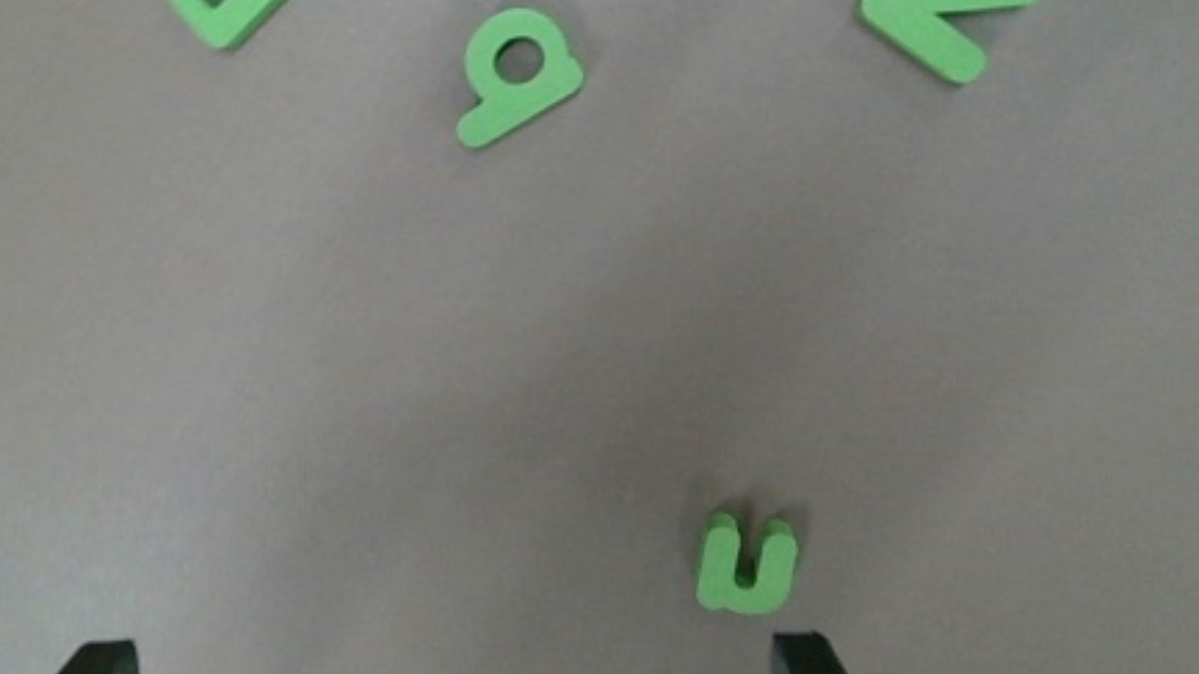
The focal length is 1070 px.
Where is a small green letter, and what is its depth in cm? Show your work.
Pixel: (506, 100)
Edges: (478, 32), (530, 117)
Size in pixels = sqrt((530 - 478)**2 + (117 - 32)**2) = 100 px
Physical size ~ 2.2 cm
Distance = focal length * physical size / size in pixels = 1070 * 2.2 / 100 = 23.5 cm
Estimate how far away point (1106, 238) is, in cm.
25.0
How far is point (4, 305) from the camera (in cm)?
27.5
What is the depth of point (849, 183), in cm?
25.1
